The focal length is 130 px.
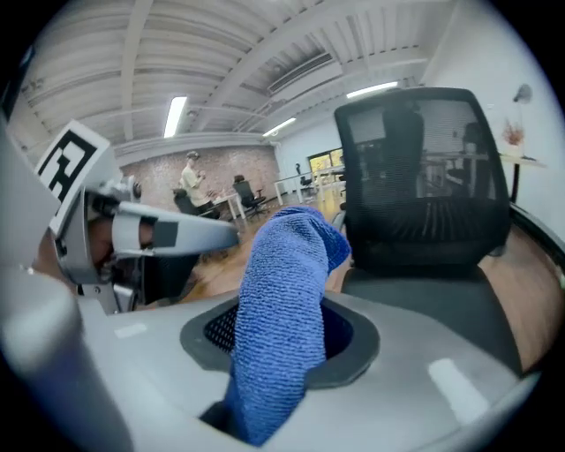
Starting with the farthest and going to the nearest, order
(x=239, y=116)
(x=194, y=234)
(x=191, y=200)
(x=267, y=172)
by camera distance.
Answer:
1. (x=267, y=172)
2. (x=239, y=116)
3. (x=191, y=200)
4. (x=194, y=234)

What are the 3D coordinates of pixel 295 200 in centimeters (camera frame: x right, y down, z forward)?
(50.9, -68.9, 409.6)

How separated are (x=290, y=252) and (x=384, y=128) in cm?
42.7

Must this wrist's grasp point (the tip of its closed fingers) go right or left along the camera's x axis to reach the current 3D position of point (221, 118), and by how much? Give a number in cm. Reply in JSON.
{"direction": "left", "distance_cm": 156.3}

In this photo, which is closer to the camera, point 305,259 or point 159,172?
point 305,259

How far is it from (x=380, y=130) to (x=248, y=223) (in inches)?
121.06

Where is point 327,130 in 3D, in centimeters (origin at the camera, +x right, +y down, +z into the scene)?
(171.9, -331.2, 404.5)

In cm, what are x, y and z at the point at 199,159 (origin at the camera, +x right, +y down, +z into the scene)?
(-226.1, -182.3, 328.3)

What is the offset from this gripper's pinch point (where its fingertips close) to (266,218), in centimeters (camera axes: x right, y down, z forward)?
(-29.6, -15.7, 302.2)

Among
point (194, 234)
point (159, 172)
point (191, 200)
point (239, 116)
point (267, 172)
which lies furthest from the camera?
point (267, 172)

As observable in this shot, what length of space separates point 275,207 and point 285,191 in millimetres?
2087

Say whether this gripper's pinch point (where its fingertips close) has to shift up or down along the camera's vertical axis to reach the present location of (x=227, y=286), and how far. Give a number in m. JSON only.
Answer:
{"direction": "down", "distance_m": 0.574}

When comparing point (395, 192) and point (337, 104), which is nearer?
point (395, 192)

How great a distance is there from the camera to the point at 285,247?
0.07 meters

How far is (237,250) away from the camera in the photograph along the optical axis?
191.2 centimetres

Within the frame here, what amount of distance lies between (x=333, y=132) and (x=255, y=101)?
9.272ft

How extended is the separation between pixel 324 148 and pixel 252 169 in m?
2.83

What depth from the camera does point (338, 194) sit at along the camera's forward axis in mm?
3449

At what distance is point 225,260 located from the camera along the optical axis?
1.70 m

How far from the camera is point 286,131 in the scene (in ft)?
14.32

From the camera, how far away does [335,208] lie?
7.919ft

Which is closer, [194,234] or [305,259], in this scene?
[305,259]

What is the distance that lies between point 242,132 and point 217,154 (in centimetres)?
102.3

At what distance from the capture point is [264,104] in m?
2.63

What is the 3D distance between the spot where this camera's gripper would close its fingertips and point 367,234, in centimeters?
31.5

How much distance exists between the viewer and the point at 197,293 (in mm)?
1174

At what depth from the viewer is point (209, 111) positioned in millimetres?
2267
